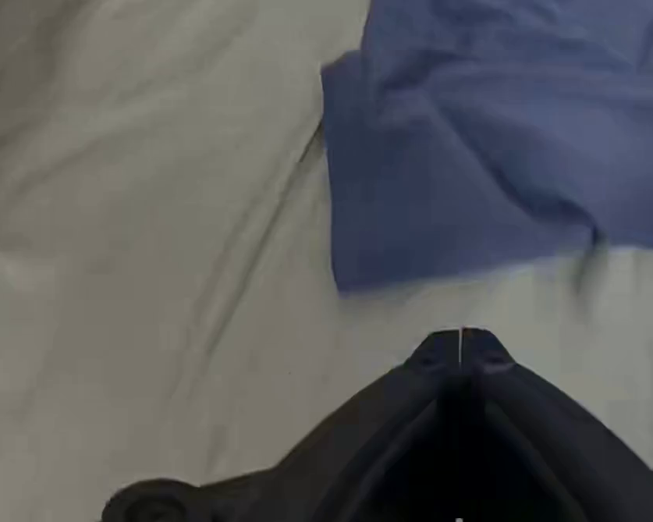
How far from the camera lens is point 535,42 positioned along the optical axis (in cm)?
22.3

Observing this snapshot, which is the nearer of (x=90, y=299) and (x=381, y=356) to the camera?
(x=381, y=356)

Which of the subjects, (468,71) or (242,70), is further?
(242,70)

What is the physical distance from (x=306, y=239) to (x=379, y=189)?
4.1cm

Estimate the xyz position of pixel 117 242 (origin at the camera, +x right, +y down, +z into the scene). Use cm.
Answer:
(-10.4, -0.4, 21.2)

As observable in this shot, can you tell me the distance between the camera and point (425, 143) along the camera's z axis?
0.672ft

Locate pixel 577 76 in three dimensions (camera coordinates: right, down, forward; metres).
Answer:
(0.141, -0.103, 0.208)

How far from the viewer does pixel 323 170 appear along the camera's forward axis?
212 millimetres

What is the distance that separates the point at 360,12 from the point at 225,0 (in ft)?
0.31

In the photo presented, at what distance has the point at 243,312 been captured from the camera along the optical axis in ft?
0.63

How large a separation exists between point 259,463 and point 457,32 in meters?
0.25

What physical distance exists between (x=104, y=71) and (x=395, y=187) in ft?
0.67

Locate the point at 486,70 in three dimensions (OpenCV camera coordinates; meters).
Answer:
(0.085, -0.103, 0.214)

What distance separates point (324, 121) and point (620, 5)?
0.788 ft

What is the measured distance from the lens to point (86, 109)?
9.65 inches

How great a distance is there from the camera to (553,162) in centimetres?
19.1

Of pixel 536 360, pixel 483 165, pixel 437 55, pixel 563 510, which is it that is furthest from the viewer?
pixel 437 55

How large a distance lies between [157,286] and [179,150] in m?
0.07

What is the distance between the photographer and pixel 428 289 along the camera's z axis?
186mm

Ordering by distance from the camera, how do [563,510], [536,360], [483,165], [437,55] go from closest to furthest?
[563,510], [536,360], [483,165], [437,55]

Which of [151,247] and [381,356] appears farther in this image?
[151,247]

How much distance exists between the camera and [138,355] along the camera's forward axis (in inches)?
7.54

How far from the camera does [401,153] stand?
0.21 m
